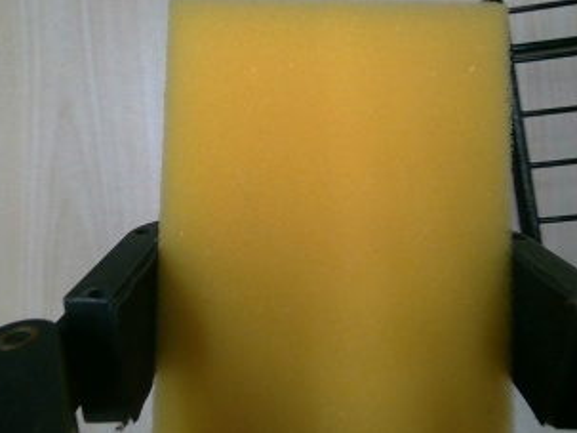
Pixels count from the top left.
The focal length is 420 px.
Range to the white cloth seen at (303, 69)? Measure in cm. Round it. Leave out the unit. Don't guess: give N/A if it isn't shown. N/A
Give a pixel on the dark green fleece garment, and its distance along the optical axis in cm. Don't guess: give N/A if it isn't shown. N/A
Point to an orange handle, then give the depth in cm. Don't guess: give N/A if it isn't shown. N/A
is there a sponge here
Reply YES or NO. YES.
